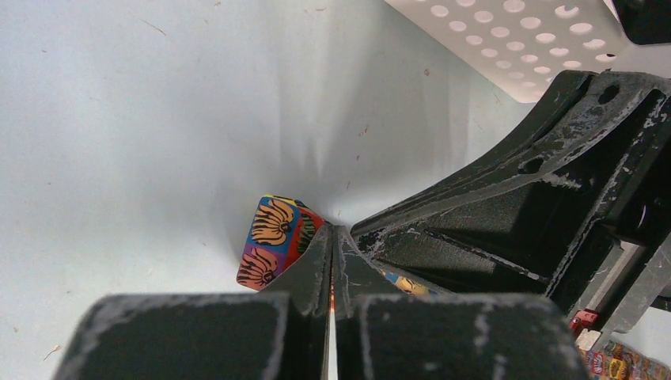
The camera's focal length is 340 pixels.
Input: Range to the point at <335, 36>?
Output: I'd estimate 16.8 cm.
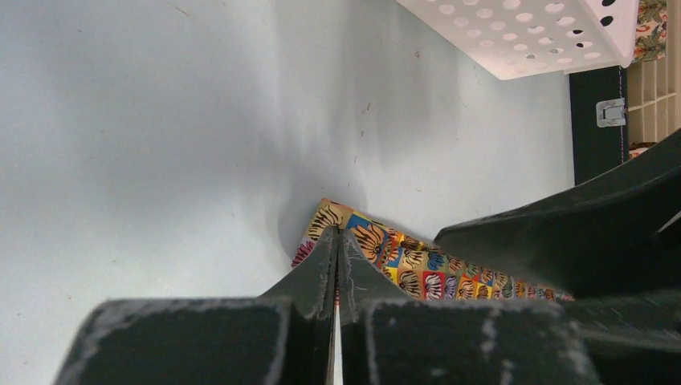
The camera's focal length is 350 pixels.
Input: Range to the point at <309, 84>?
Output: I'd estimate 17.3 cm.
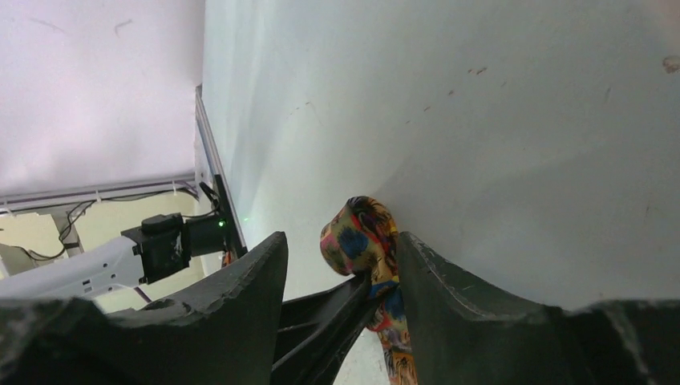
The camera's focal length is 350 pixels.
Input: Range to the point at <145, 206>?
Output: I'd estimate 87.0 cm.
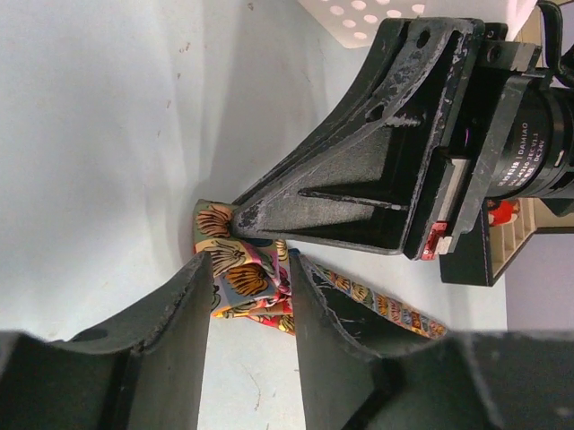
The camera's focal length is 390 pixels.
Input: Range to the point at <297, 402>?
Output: I'd estimate 23.1 cm.
